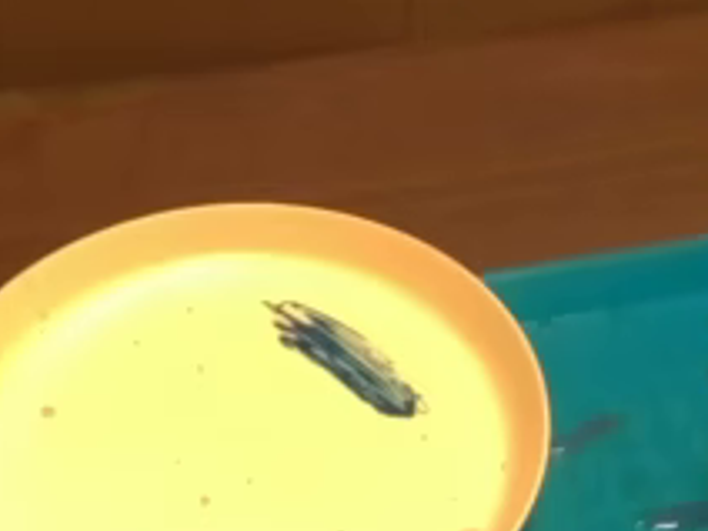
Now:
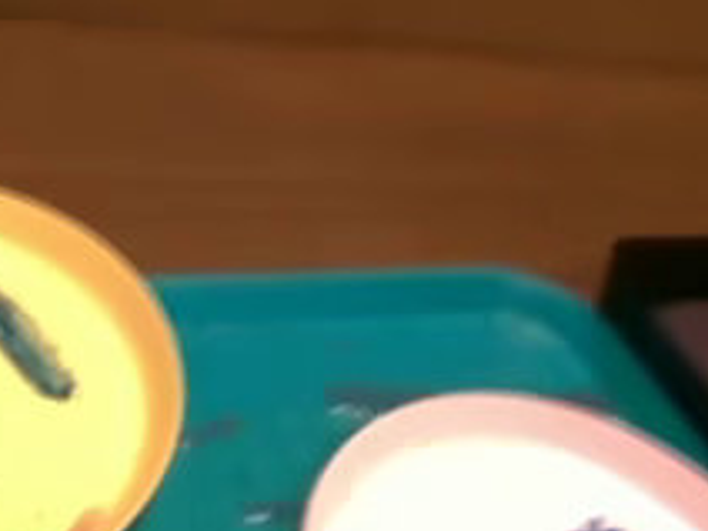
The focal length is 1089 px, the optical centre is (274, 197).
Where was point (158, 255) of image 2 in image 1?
[486, 254]
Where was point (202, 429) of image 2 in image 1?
[575, 430]
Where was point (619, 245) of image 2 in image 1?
out of view
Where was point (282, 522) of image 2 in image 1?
[699, 528]
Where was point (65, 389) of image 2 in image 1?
[408, 404]
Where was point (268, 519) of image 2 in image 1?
[679, 526]
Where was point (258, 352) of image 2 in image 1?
[623, 341]
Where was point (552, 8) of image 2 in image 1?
out of view
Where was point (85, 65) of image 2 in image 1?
[365, 89]
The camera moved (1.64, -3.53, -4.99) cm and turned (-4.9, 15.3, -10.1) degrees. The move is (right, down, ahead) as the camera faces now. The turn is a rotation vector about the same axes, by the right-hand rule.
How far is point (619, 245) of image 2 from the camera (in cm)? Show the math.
Match in image 1: out of view, so can't triangulate
Depth by eye: about 50.1 cm
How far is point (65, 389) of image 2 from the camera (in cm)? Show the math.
Match in image 1: (408, 404)
Lens distortion: small
Corrected for the turn = (408, 404) rotated by (4.9, -15.3, 10.1) degrees = (87, 304)
Shift in y = 304 - 389 = -85 px
Pixels from centre = 304 - 197 = 107 px
Depth = (focal length * move down - pixels from centre * move ahead) / shift = (1089 * (-3.53) - 107 * (-4.99)) / (-85) = (-3844.17 - (-533.93)) / (-85) = -3310.24 / (-85) = 38.9 cm
